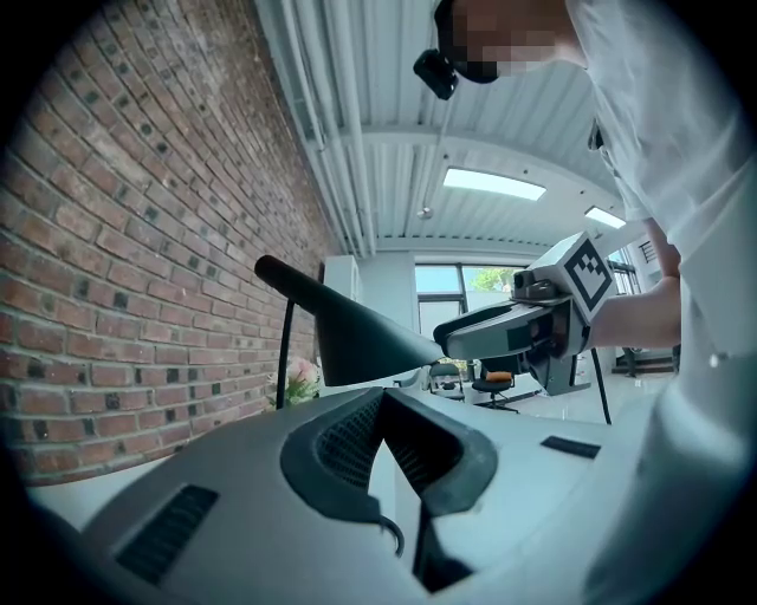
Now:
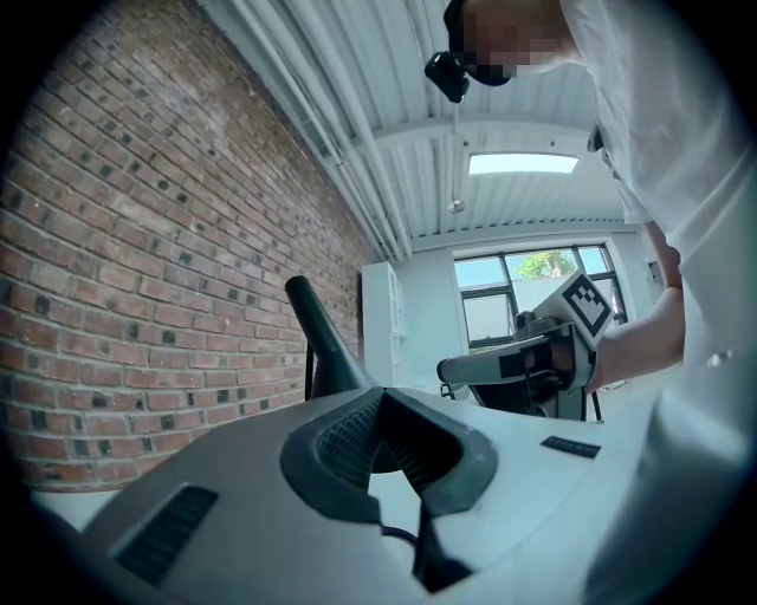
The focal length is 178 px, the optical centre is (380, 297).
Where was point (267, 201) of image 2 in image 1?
[245, 171]
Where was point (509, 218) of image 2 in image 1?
[471, 232]
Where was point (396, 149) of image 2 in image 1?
[380, 147]
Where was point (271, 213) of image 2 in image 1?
[246, 184]
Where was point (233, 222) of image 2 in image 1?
[207, 185]
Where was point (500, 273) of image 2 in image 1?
[456, 282]
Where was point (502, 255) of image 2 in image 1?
[459, 266]
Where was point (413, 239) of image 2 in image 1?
[378, 238]
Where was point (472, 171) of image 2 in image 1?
[446, 183]
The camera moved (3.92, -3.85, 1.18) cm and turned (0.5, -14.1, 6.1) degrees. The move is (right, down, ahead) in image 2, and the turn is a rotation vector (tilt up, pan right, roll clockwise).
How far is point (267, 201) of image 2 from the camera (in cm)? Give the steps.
In image 1: (245, 171)
Lens distortion: too large to triangulate
Depth ≈ 71.5 cm
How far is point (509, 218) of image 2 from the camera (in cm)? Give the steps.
In image 1: (471, 232)
Lens distortion: too large to triangulate
Depth ≈ 242.6 cm
